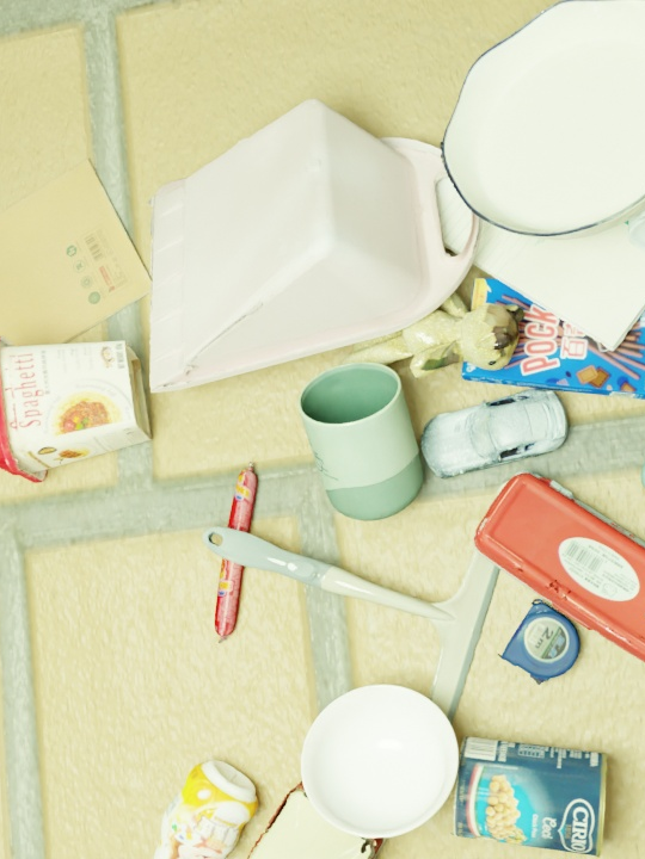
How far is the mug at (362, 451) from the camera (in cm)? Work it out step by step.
Opposite edges: (342, 365), (385, 518)
Real span ≈ 12.8 cm
Apparent span = √((385 − 342)² + (518 − 365)²) = 159 px
Focal length ≈ 1100 px
Distance = focal length × real span ÷ apparent span = 1100 × 12.8 ÷ 159 = 88.6 cm
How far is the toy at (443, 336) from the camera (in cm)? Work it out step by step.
Opposite edges: (348, 358), (517, 343)
Real span ≈ 13.7 cm
Apparent span = √((517 − 348)² + (358 − 343)²) = 170 px
Distance = focal length × real span ÷ apparent span = 1100 × 13.7 ÷ 170 = 88.6 cm
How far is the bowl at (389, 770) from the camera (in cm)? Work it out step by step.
Opposite edges: (300, 761), (459, 761)
Real span ≈ 12.1 cm
Apparent span = 459 − 300 = 159 px
Distance = focal length × real span ÷ apparent span = 1100 × 12.1 ÷ 159 = 83.7 cm
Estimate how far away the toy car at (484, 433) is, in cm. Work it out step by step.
Opposite edges: (421, 450), (566, 414)
Real span ≈ 12.2 cm
Apparent span = √((566 − 421)² + (450 − 414)²) = 149 px
Distance = focal length × real span ÷ apparent span = 1100 × 12.2 ÷ 149 = 90.1 cm
